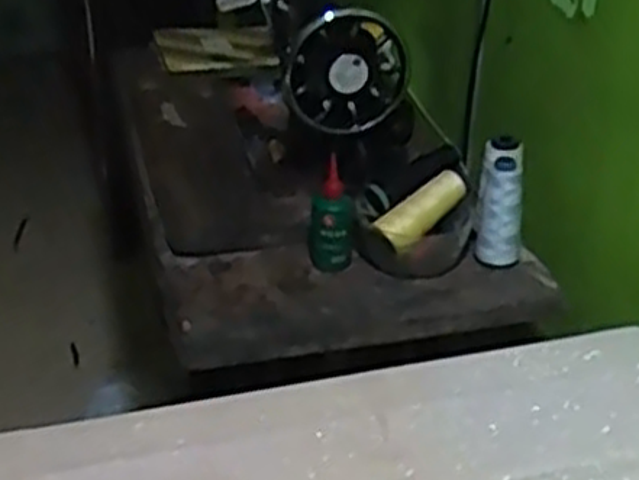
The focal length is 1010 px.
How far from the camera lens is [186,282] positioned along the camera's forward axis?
39.89 inches

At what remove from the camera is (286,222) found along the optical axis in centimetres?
106.7

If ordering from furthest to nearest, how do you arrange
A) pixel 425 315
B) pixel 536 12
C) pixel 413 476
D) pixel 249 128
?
pixel 249 128
pixel 536 12
pixel 425 315
pixel 413 476

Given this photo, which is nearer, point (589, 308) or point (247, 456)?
point (247, 456)

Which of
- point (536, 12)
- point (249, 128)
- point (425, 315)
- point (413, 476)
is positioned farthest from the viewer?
point (249, 128)

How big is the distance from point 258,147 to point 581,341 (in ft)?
1.471

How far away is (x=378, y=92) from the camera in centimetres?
105.0

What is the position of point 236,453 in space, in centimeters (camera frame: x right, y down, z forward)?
(-6.4, 16.5, 79.3)

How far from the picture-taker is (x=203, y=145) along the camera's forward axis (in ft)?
4.173

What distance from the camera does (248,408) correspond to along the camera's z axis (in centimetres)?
83.4

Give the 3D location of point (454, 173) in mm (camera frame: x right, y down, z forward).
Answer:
(136, -67, 1012)

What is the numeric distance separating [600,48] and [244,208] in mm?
412

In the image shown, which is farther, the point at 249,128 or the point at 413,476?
the point at 249,128

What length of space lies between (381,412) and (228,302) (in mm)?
215

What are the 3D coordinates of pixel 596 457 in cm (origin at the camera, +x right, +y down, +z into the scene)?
(21.3, 16.7, 77.4)

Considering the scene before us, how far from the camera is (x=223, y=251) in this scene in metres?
1.039

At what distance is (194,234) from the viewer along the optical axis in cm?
103.8

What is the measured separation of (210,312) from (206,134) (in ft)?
1.227

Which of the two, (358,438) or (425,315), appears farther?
(425,315)

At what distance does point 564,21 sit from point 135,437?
1.855ft

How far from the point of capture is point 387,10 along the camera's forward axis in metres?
1.472

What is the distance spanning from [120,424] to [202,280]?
0.226 meters

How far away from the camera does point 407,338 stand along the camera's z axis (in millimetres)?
947
